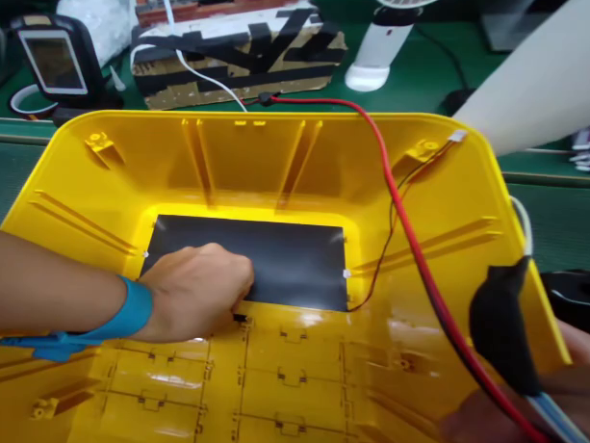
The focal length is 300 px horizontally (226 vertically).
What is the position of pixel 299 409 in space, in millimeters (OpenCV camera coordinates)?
(0, 192, 255)

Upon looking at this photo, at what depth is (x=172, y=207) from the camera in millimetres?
315

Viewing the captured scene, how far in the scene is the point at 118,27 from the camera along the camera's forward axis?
38.1 centimetres

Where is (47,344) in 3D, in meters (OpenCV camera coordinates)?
(-0.117, 0.080, 0.122)

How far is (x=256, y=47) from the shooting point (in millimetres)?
321

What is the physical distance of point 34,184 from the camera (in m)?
0.134

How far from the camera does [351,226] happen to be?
0.334 meters

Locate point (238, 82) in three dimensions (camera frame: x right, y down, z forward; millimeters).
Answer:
(-69, -228, 364)

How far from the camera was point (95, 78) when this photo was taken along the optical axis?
1.019 ft

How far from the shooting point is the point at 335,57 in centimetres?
36.9

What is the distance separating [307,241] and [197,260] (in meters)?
0.453

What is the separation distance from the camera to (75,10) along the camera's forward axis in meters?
0.341

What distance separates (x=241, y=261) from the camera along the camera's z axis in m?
0.212
